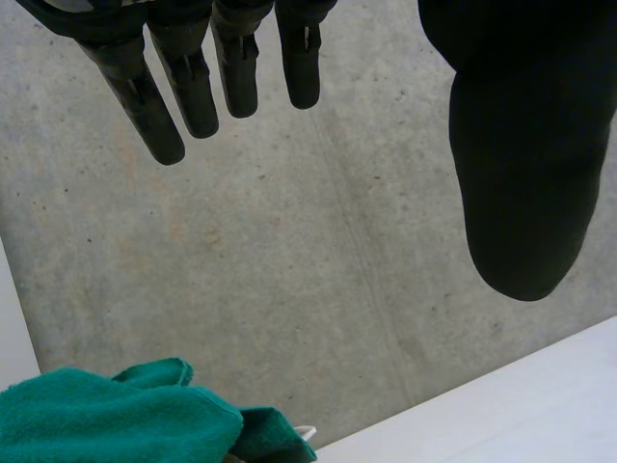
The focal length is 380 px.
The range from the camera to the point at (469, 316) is 730 millimetres.
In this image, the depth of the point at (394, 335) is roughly 702 millimetres.
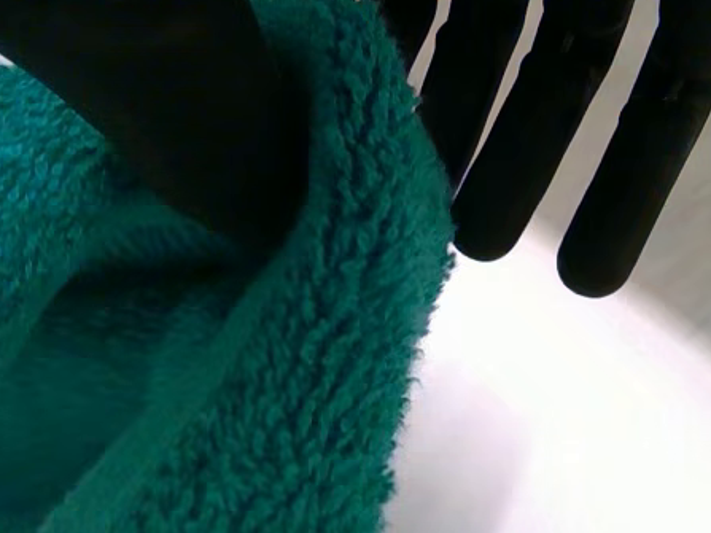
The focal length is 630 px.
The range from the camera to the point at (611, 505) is 366 millimetres.
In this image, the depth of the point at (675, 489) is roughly 407 millimetres.
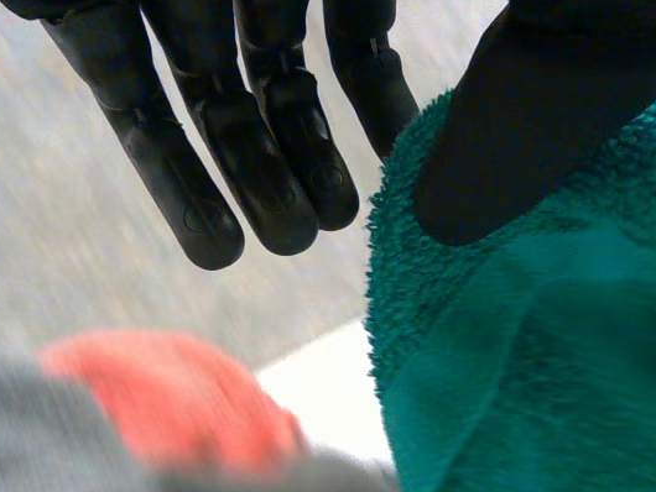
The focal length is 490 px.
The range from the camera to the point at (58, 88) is 518 millimetres.
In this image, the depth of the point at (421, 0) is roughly 621 millimetres.
